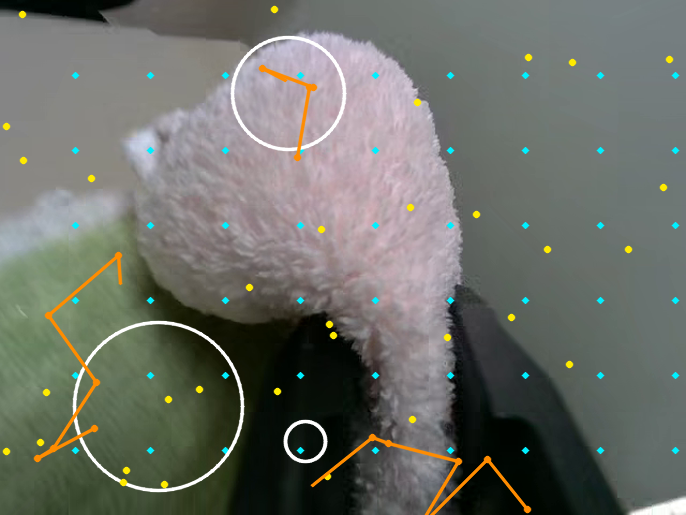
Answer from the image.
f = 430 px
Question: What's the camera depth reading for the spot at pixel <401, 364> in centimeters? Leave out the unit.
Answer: 6.6

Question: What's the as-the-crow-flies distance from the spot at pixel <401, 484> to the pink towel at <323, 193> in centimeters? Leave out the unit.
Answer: 4.9

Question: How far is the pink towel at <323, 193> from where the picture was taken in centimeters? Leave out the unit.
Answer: 6.9

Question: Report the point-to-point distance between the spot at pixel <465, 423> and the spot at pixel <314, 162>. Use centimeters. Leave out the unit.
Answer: 4.8

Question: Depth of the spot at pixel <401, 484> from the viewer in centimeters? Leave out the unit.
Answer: 6.8

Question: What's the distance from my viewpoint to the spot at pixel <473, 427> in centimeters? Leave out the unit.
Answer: 6.3

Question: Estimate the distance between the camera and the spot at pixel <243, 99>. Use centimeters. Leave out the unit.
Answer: 7.5

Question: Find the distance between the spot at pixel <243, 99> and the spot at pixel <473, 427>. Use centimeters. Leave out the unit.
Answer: 6.6

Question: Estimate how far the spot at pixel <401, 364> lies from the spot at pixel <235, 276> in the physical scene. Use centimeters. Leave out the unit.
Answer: 3.0

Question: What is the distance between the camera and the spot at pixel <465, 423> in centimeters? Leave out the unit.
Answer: 6.6

